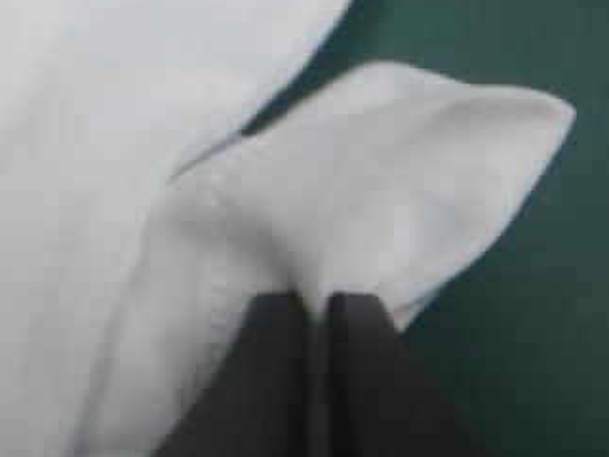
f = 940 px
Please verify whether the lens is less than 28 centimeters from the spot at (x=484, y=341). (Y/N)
Y
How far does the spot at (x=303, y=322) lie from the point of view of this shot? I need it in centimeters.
11.3 centimeters.
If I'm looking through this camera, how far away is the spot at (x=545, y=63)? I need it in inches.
7.3 inches from the camera.
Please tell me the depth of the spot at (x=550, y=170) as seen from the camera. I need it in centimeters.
18.4 centimeters from the camera.
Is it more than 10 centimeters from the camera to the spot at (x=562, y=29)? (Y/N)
Y
